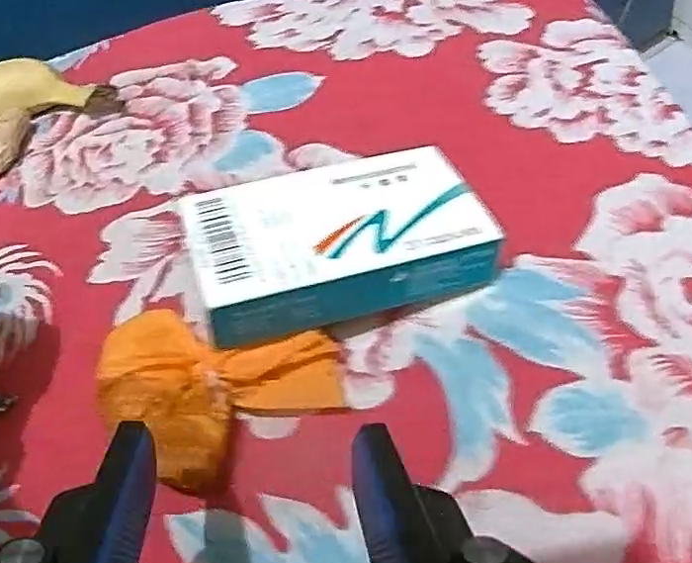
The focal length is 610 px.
[request] Distance, the surface at (604,258) to the surface at (633,64)?
[reply] 4.8 inches
[request] Could you tell me how far apart the surface at (318,534) and the surface at (500,212) really are?
[reply] 4.8 inches
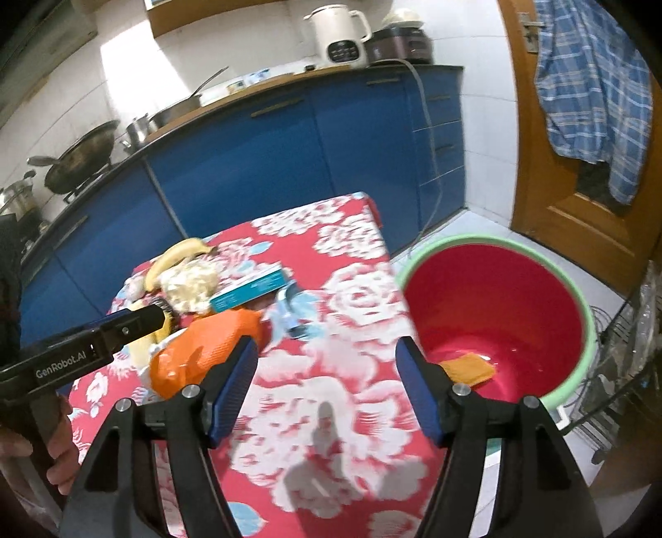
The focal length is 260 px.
[request] Distance, the surface at (240,119) to the surface at (349,489)?
[reply] 28.1 inches
[request] Could you tell me how far apart the surface at (424,423) and the surface at (234,273) really are?
[reply] 13.0 inches
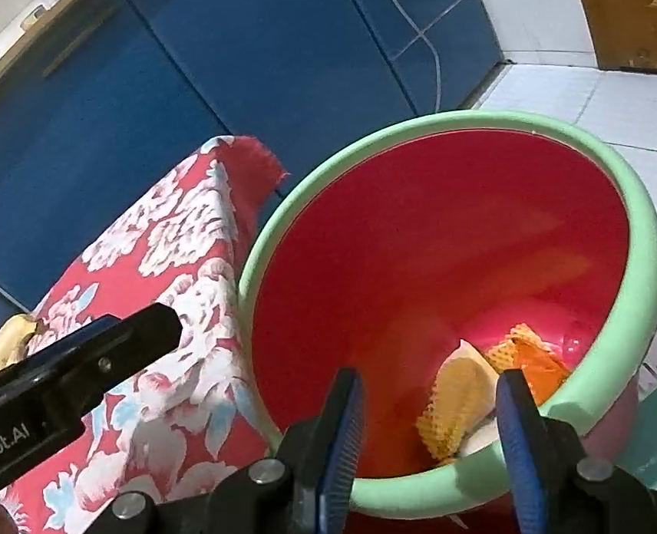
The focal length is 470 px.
[request] Distance, the surface at (118,200) to the surface at (252,42)?
[reply] 14.1 inches
[request] Could you tell me how far apart the surface at (355,294) and the surface at (357,211) really are?
[reply] 2.6 inches
